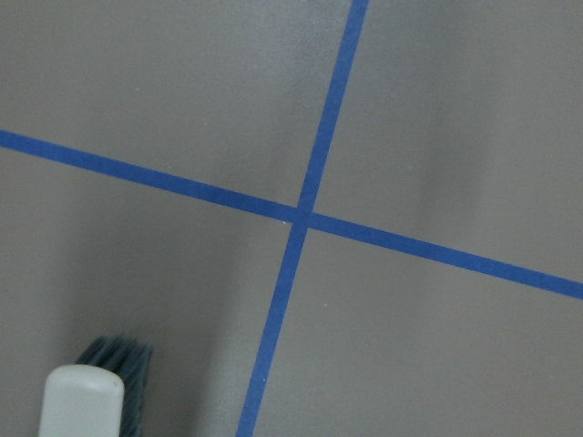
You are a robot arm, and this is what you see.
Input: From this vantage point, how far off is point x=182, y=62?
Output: 0.254 m
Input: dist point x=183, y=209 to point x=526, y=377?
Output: 0.238 m
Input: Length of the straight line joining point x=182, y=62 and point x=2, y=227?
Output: 0.147 m
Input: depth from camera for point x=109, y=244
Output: 0.254 m
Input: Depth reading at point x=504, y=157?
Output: 0.261 m
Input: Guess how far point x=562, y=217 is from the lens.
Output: 0.263 m
